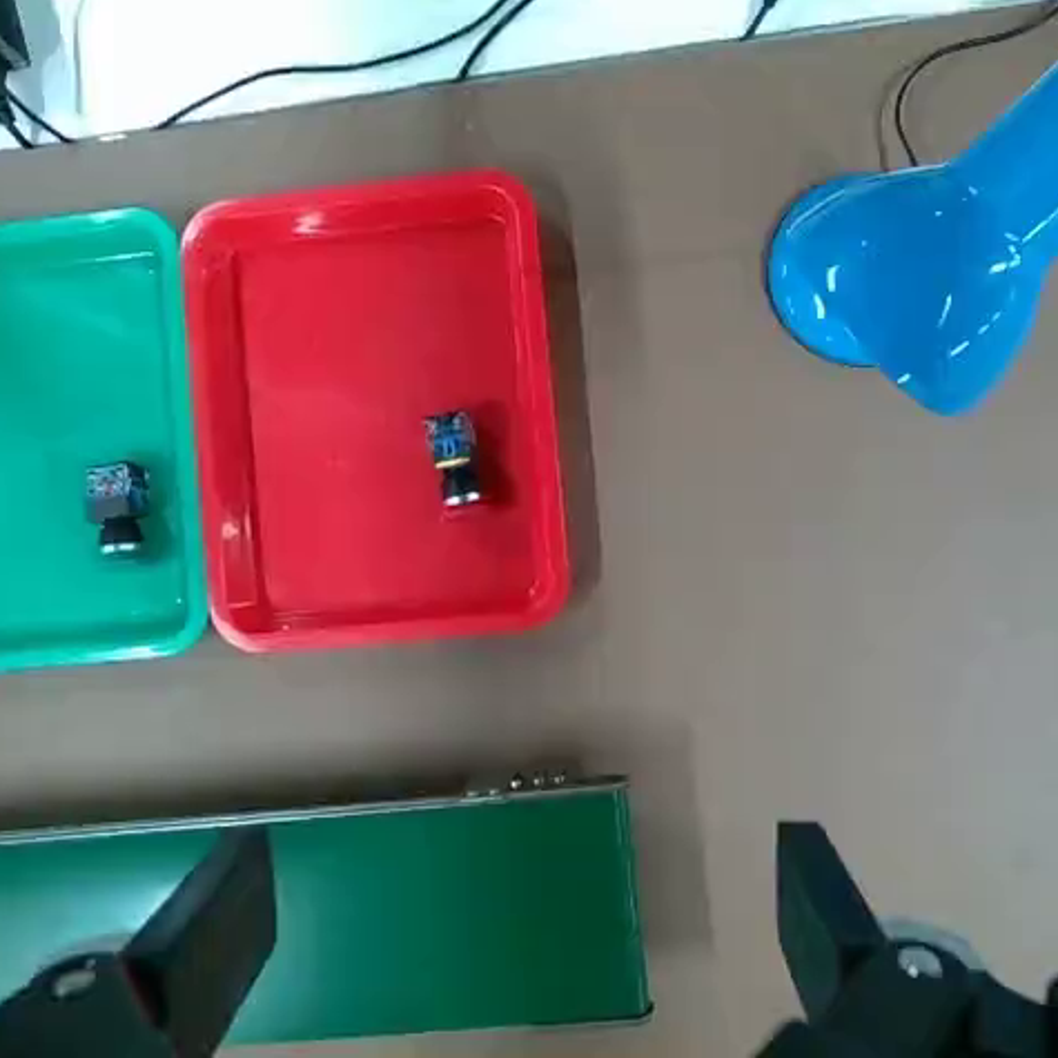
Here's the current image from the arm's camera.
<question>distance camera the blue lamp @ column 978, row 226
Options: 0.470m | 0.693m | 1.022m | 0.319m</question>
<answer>0.319m</answer>
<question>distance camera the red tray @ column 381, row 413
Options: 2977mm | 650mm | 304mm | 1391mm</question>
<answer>650mm</answer>
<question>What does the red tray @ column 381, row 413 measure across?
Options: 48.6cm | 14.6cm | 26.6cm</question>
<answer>26.6cm</answer>
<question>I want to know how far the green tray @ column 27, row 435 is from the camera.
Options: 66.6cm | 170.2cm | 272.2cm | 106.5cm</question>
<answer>66.6cm</answer>
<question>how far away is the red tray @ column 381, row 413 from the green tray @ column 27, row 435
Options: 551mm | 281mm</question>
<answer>281mm</answer>
